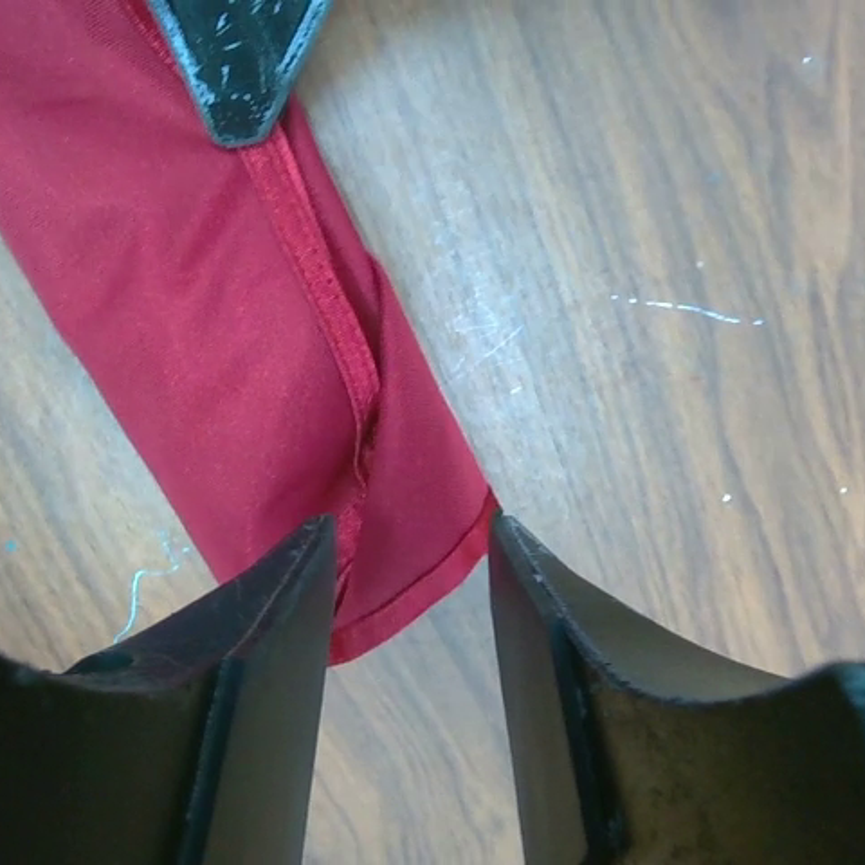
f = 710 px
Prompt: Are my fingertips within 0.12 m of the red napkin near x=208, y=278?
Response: Yes.

